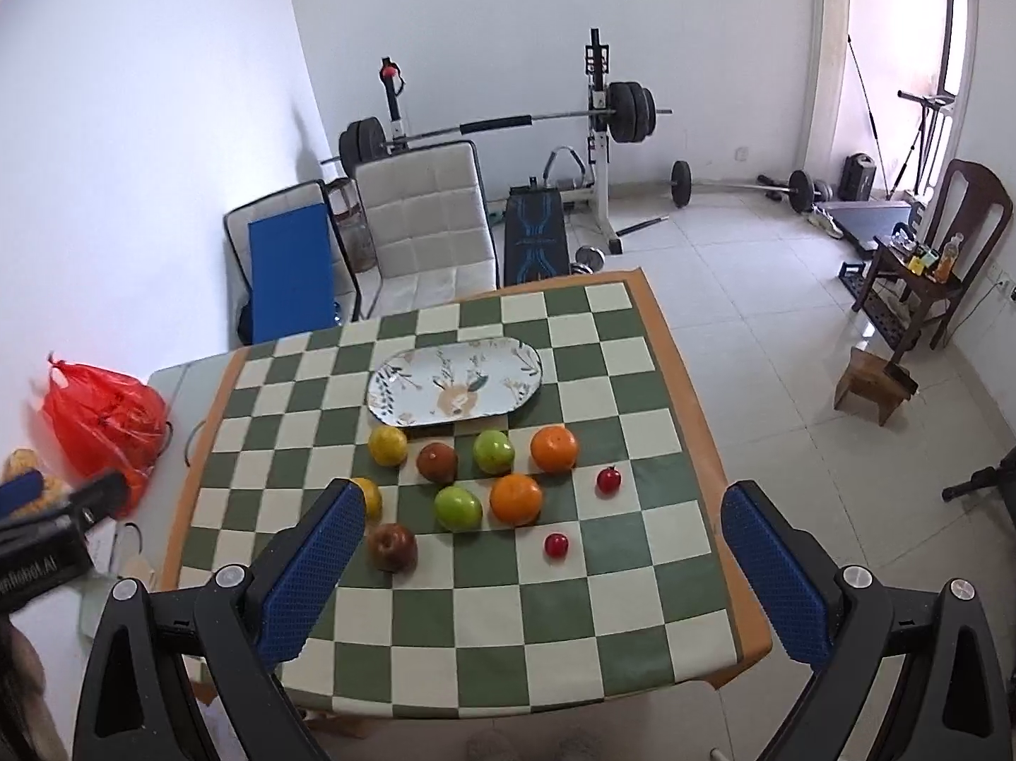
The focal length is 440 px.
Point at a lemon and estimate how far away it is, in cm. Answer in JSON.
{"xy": [386, 441], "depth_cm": 56.7}
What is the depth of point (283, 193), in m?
1.167
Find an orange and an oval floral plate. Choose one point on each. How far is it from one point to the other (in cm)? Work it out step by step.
Orange: pixel (515, 495), depth ≈ 50.8 cm
Oval floral plate: pixel (483, 378), depth ≈ 68.2 cm
Offset in the image plane ≈ 14.8 cm
Depth offset = 68.2 − 50.8 = 17.4 cm
Distance = √(offset in the image plane² + depth offset²) = √(14.8² + 17.4²) = 22.8 cm
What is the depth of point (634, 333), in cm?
73.1
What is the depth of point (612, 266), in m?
2.085
